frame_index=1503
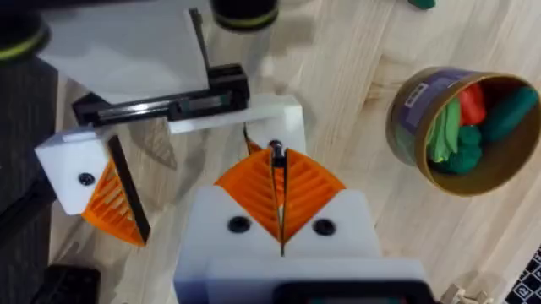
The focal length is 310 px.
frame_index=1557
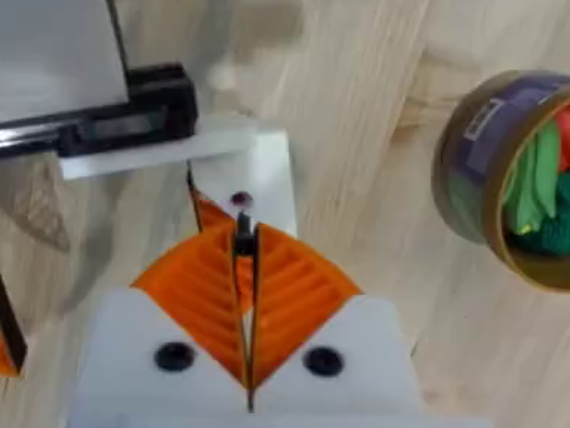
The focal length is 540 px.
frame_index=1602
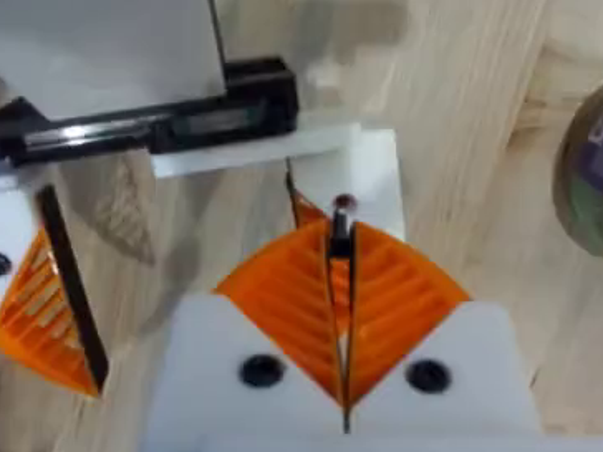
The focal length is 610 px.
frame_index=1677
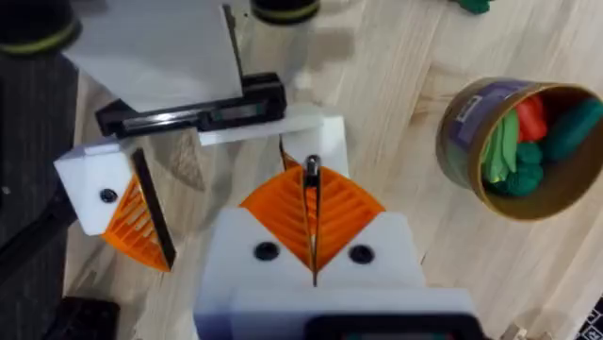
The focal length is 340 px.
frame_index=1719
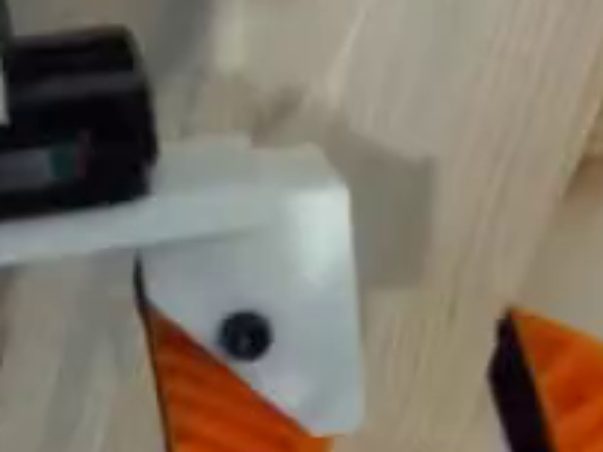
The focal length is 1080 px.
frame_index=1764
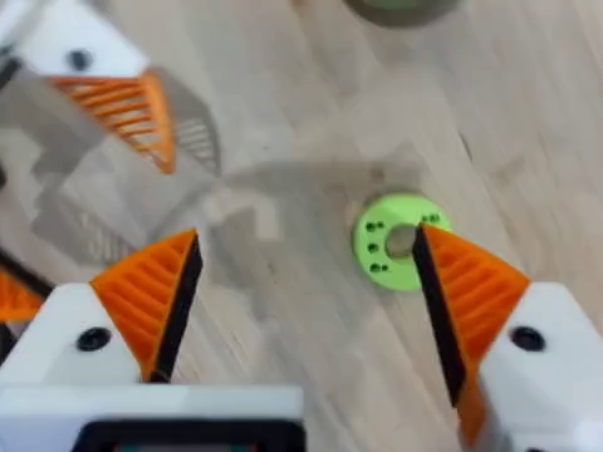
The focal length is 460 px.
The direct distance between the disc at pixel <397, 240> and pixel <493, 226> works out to 0.093 m.
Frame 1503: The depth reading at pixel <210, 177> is 0.412 m.
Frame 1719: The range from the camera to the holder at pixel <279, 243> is 0.199 m.
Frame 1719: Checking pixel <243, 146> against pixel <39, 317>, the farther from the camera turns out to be pixel <39, 317>.
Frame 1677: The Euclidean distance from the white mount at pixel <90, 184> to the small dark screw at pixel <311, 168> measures 0.133 m.
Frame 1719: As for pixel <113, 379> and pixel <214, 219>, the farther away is pixel <113, 379>.
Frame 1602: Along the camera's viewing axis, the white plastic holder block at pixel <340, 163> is 0.221 m out.
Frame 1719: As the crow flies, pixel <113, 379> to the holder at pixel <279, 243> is 0.211 m.
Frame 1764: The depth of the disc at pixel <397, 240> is 0.427 m.
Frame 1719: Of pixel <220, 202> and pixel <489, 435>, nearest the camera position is pixel <220, 202>.
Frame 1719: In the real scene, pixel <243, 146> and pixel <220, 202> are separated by 0.028 m, point to point.
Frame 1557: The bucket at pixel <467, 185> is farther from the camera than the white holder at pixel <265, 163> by 0.162 m.
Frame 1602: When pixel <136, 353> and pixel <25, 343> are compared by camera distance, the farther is pixel <136, 353>.
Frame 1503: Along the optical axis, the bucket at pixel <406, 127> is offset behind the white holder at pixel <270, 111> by 0.164 m.
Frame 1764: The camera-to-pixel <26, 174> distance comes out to 0.399 m.
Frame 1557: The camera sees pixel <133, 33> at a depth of 0.351 m.
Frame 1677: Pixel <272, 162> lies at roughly 0.404 m from the camera.
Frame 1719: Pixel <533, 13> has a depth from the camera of 0.379 m.
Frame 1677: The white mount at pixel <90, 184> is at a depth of 0.206 m.
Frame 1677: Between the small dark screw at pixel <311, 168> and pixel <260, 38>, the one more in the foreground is the small dark screw at pixel <311, 168>.
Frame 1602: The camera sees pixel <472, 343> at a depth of 0.128 m.
